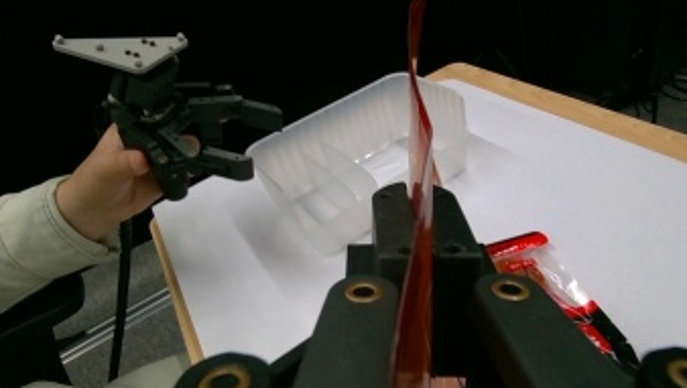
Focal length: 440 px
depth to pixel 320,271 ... 46.1 cm
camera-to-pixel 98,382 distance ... 131.8 cm
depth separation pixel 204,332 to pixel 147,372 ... 7.4 cm
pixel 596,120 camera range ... 54.9 cm
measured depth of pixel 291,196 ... 56.3 cm
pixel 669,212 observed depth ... 39.6 cm
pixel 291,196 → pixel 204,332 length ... 19.5 cm
